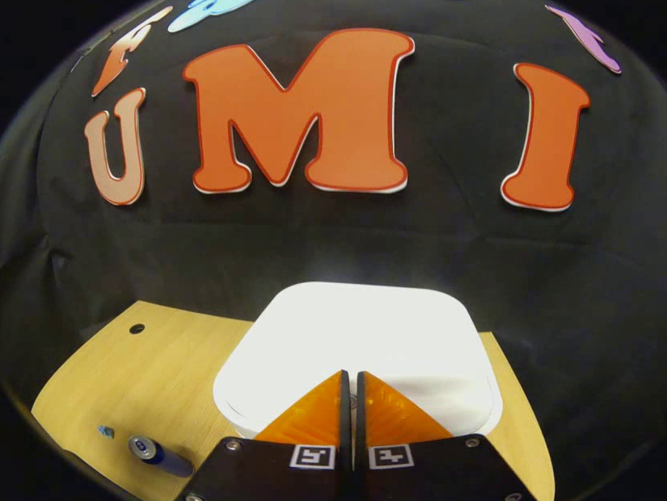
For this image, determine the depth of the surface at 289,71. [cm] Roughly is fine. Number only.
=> 31
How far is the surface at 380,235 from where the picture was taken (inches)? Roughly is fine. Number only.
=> 18
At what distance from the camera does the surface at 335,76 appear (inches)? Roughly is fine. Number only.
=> 12
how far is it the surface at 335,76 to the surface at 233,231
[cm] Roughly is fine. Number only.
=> 37
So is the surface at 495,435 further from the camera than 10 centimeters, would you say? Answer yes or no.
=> Yes
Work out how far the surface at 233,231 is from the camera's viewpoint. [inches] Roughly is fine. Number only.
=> 20
